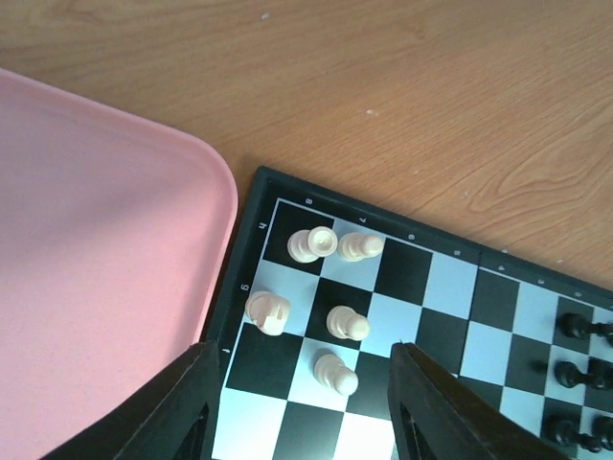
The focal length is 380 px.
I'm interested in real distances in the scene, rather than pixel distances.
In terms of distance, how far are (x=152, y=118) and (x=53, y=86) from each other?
0.159ft

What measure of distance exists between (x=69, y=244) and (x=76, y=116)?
0.062m

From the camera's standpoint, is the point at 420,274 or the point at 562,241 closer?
the point at 420,274

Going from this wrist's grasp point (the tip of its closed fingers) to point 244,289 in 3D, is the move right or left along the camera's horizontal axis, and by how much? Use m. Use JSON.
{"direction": "left", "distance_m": 0.029}

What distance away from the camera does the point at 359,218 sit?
0.205m

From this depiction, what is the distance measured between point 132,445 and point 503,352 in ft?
0.742

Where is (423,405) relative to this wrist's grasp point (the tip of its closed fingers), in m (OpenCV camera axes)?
(0.022, -0.002, -0.025)

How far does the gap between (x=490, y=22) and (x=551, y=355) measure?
0.759ft

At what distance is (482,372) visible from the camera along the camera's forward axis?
0.709 ft

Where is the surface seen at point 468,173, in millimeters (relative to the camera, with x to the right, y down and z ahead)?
(110, -39, 248)

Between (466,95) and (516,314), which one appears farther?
(466,95)

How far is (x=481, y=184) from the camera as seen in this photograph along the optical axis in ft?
0.821

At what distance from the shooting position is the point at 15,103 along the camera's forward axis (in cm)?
17.6

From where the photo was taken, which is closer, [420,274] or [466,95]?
[420,274]

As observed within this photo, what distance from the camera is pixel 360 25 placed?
236mm

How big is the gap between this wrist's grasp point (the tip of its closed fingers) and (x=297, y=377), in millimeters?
99

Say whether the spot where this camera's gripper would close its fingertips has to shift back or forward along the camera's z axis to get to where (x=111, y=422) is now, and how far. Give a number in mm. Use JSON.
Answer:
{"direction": "back", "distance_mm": 38}

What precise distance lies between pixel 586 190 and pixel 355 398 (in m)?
0.234

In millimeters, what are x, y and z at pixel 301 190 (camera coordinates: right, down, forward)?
(-1, -22, 198)

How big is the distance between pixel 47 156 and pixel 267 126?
0.111 metres

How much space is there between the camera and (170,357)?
0.183 metres

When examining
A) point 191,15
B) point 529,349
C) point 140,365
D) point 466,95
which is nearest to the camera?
point 140,365

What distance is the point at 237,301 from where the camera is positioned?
0.598 ft

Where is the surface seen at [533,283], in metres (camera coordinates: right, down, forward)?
(0.146, 0.032, 0.234)

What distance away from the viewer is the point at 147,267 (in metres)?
0.185

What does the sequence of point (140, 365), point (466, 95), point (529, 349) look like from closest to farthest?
point (140, 365) < point (529, 349) < point (466, 95)

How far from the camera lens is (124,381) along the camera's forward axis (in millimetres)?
177
